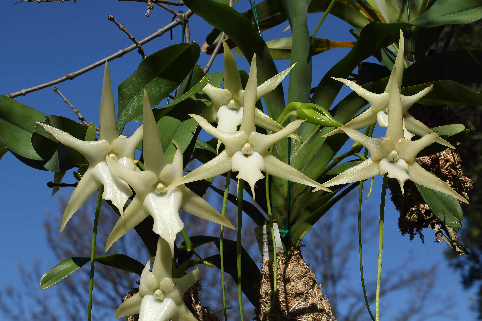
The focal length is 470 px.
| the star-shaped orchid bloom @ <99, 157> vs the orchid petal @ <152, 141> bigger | star-shaped orchid bloom |
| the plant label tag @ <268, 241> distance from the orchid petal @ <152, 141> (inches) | 8.9 |
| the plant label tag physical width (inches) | 1.1 |
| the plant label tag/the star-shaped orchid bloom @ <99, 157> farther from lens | plant label tag |
